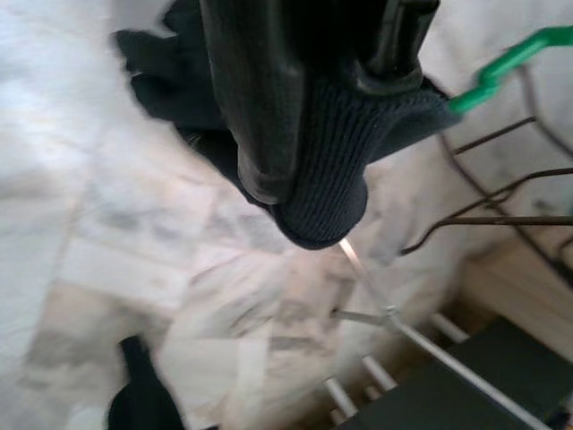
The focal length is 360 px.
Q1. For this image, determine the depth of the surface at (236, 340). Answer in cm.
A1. 112.4 cm.

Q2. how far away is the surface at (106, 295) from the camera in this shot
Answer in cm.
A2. 86.3 cm.

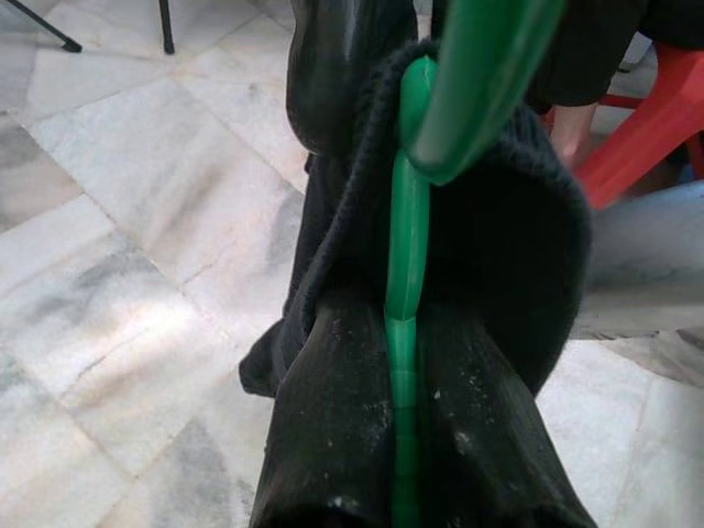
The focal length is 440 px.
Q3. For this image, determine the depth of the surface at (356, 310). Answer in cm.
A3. 7.2 cm.

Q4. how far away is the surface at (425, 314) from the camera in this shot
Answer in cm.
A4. 7.3 cm.

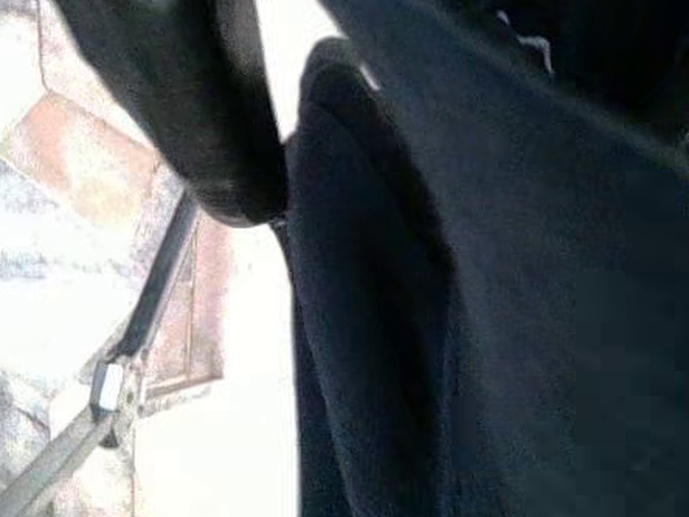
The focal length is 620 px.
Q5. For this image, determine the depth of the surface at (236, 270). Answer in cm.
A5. 80.7 cm.

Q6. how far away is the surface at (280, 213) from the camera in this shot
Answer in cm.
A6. 10.3 cm.

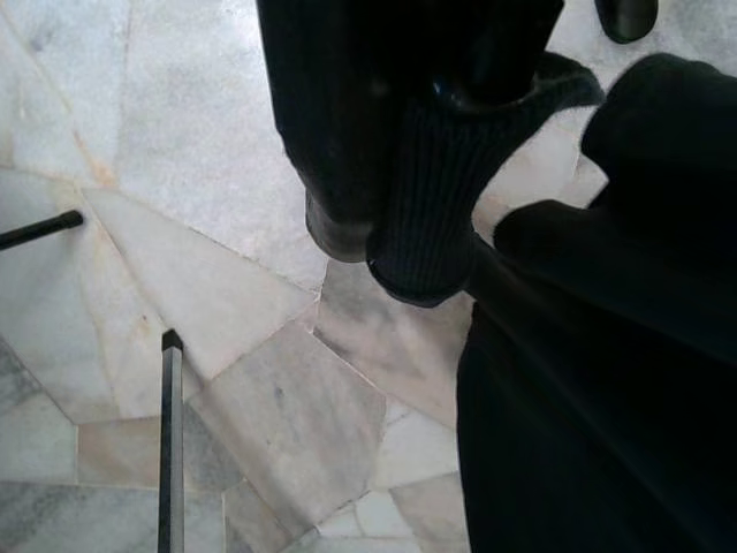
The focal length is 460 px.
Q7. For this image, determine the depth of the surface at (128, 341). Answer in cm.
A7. 70.9 cm.

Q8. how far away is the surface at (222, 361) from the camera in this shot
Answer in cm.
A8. 71.2 cm.

